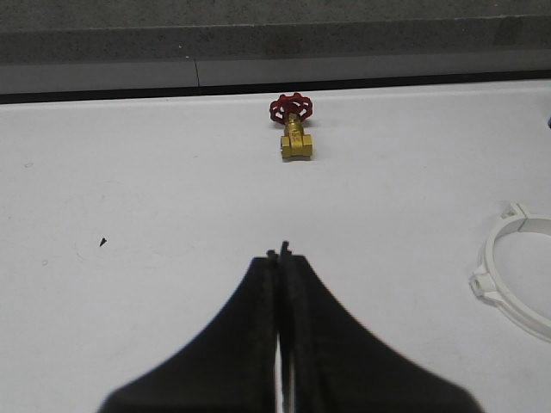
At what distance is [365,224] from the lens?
41.7 cm

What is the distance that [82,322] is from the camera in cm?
35.1

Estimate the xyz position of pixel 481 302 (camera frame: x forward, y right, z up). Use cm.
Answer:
(36.1, 17.4, -9.8)

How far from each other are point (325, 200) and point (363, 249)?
6.8 cm

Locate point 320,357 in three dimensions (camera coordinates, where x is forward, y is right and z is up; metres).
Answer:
(0.070, 0.007, -0.028)

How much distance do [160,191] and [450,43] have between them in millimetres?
386

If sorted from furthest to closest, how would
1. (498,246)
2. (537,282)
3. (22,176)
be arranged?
(22,176) > (498,246) > (537,282)

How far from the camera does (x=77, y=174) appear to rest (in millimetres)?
463

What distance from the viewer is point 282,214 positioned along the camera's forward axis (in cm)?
42.6

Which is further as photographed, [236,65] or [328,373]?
[236,65]

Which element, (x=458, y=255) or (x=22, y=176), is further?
(x=22, y=176)

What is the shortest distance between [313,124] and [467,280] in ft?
0.814

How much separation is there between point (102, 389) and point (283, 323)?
0.271 m

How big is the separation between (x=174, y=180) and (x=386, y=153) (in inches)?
9.48

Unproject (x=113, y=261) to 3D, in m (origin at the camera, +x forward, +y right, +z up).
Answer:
(0.389, -0.150, -0.068)

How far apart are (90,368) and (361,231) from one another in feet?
0.848

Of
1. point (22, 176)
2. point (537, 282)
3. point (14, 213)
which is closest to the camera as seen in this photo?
point (537, 282)

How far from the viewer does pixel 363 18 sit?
1.618 feet

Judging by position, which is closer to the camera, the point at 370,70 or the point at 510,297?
the point at 510,297

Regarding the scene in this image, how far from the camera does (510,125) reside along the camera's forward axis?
517mm

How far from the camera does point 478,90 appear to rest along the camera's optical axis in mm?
564

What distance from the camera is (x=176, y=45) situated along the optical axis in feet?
1.640

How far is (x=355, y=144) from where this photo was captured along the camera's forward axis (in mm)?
495
